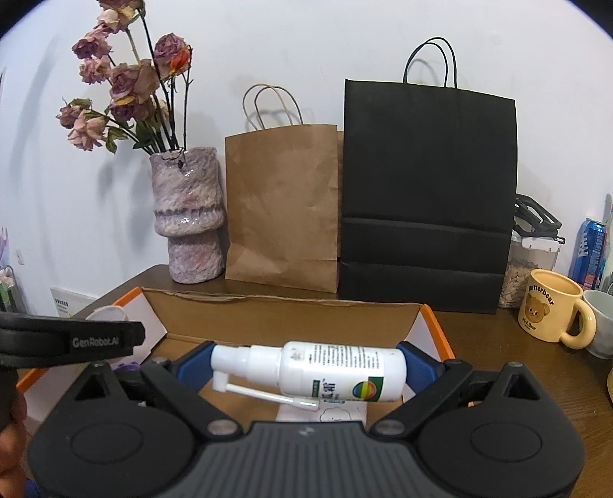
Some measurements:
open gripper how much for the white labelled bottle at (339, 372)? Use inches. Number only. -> 1
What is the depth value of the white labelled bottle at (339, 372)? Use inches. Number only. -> 5
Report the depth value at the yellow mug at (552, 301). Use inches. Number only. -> 11
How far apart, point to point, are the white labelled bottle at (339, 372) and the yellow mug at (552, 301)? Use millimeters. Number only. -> 360
